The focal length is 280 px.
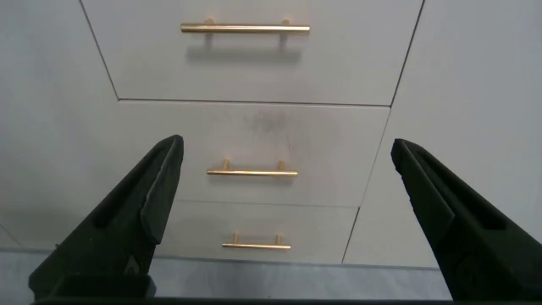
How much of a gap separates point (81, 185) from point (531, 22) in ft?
2.384

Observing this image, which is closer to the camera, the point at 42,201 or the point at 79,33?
the point at 79,33

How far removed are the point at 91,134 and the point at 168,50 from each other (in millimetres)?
211

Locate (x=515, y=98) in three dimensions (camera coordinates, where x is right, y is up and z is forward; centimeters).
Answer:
(33.9, 7.6, 37.7)

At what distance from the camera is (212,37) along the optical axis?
0.333 m

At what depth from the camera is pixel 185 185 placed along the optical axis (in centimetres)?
50.9

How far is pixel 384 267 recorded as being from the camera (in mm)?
752

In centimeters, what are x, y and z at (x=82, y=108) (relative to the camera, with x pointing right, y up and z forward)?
(-27.6, 6.7, 41.0)

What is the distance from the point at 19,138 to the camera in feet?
1.514

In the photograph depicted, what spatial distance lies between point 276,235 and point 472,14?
1.618 ft

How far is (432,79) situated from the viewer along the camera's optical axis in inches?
14.19

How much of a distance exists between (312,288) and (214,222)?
33.4 centimetres

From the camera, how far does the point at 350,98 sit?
382mm

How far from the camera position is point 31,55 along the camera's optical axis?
1.176 ft

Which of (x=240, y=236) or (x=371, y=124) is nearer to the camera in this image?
(x=371, y=124)

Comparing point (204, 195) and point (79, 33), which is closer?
point (79, 33)

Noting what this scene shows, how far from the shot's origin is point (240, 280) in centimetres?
74.1

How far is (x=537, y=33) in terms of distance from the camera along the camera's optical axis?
0.318 metres

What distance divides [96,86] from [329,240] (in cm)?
52.3

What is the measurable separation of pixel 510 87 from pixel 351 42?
22.8 cm

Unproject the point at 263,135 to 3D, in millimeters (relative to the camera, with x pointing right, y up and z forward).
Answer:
(-8, 27, 428)
